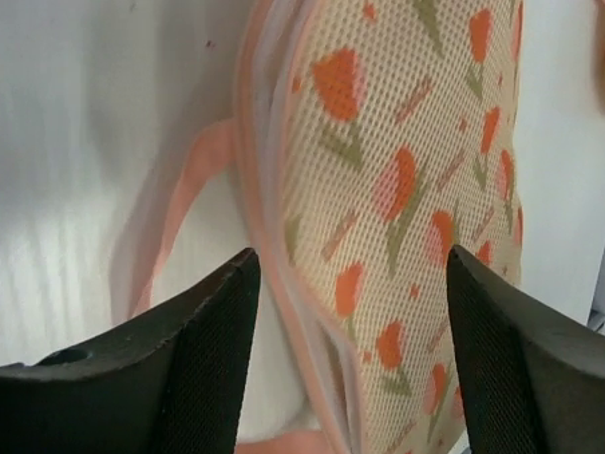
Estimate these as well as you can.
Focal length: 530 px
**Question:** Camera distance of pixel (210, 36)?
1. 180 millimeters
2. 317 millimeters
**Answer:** 1

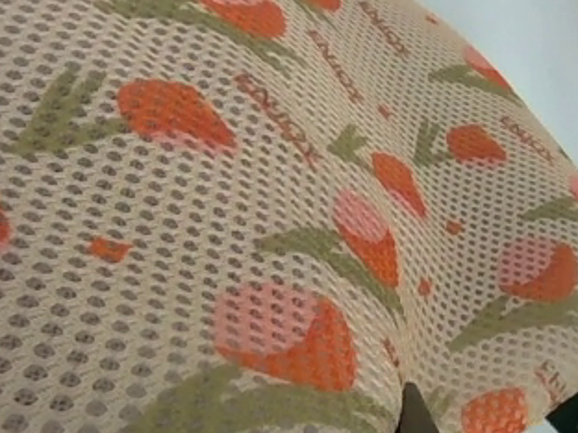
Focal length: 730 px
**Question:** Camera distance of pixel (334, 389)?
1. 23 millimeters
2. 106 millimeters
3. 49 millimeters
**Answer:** 2

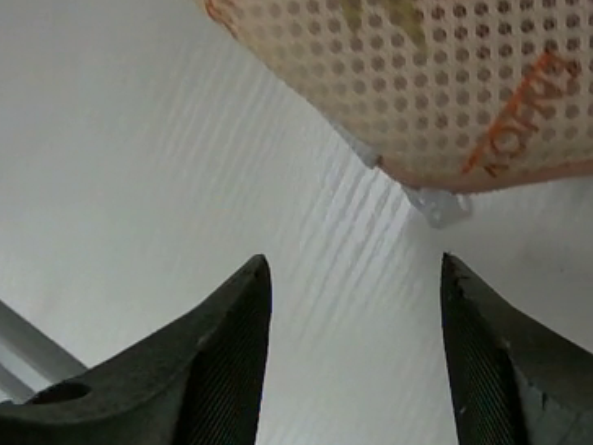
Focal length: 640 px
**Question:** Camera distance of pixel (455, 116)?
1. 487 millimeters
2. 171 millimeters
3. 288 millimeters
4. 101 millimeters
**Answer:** 4

